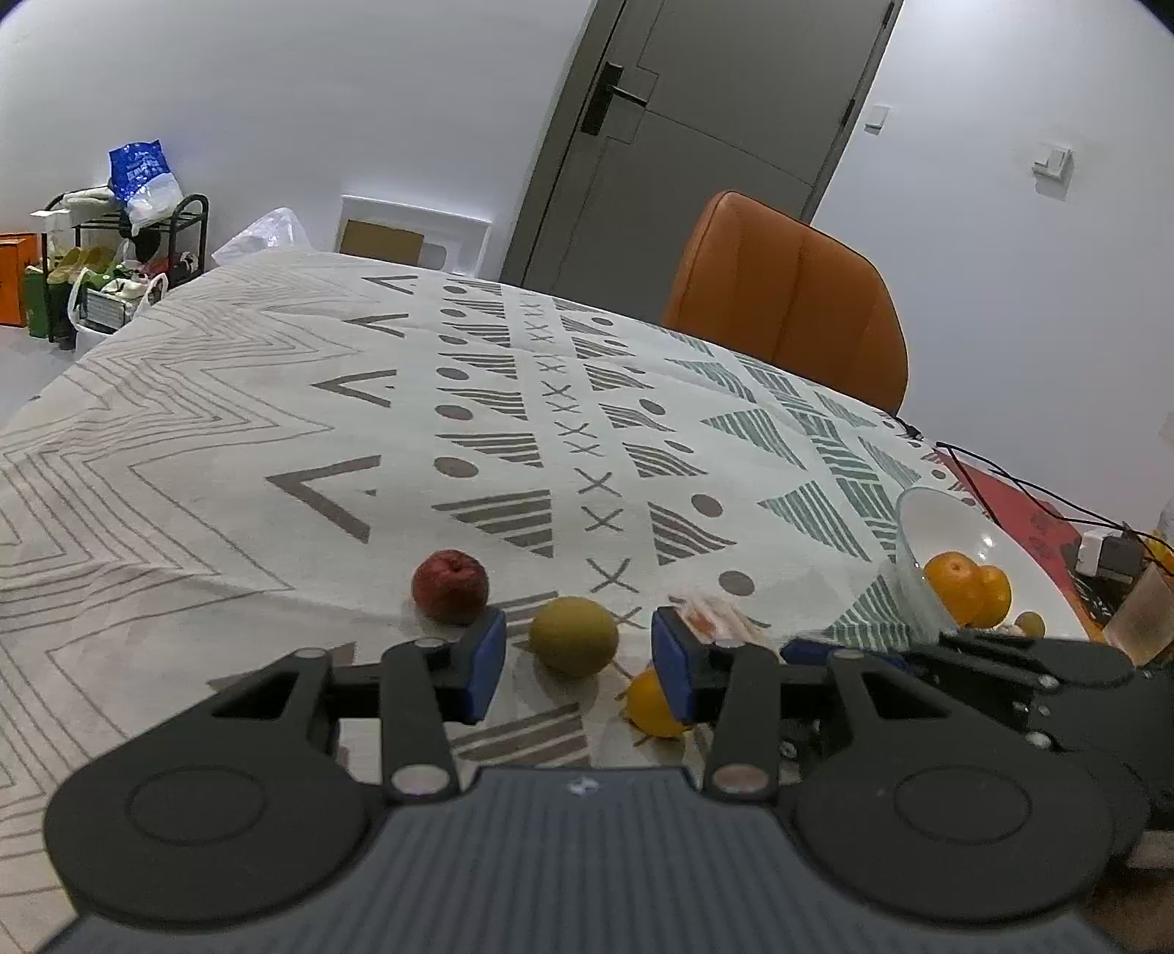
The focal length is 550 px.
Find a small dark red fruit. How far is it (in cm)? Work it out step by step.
Pixel: (450, 584)
Endpoints: (412, 587), (488, 587)
Size in the image = 488 − 412 = 76 px
Real size ≈ 2.5 cm
Depth = focal length × real size / size in the image = 550 × 2.5 / 76 = 18.1 cm
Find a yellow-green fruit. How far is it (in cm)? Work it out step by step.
Pixel: (572, 630)
Endpoints: (535, 616), (613, 655)
Size in the image = √((613 − 535)² + (655 − 616)²) = 87 px
Real size ≈ 2.7 cm
Depth = focal length × real size / size in the image = 550 × 2.7 / 87 = 17.1 cm
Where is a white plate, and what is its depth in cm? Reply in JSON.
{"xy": [935, 521], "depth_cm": 31.2}
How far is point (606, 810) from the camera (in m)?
0.054
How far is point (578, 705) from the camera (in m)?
0.166
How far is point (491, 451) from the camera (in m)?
0.245
